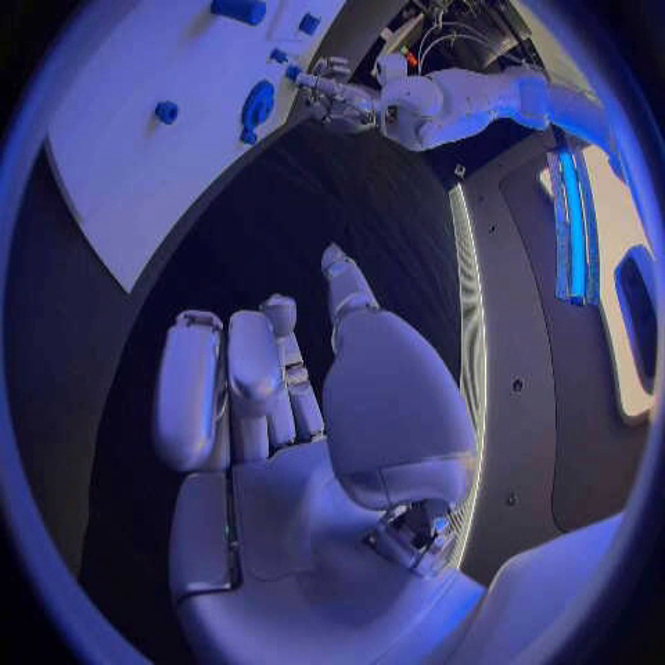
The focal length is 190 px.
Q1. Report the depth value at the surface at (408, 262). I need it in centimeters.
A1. 109.2

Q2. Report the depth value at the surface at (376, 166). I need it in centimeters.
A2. 113.5

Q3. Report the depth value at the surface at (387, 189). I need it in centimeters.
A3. 114.5

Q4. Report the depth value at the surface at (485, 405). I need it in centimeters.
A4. 110.2

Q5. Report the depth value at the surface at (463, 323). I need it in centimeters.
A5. 135.8

